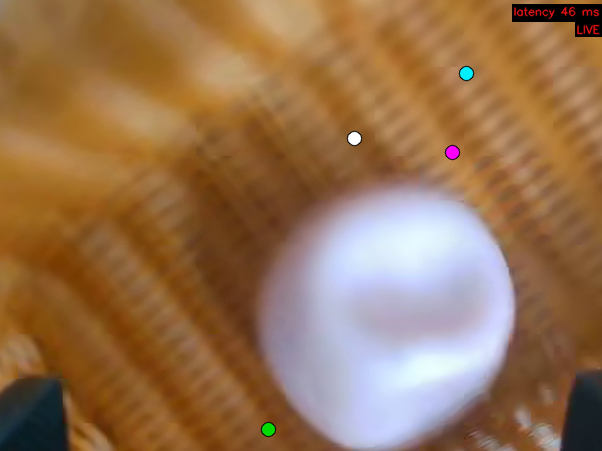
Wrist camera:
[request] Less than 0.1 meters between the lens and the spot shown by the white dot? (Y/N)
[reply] N
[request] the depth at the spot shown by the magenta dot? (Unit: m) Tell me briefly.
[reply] About 0.228 meters.
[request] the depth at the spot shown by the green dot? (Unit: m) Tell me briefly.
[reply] Roughly 0.243 meters from the viewpoint.
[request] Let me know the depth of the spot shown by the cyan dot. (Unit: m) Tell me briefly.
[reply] It's 0.223 meters away.
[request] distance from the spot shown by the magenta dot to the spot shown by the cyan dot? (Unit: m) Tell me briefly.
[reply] Roughly 0.026 meters.
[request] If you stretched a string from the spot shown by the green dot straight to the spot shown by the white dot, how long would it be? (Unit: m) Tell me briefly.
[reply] Approximately 0.105 meters.
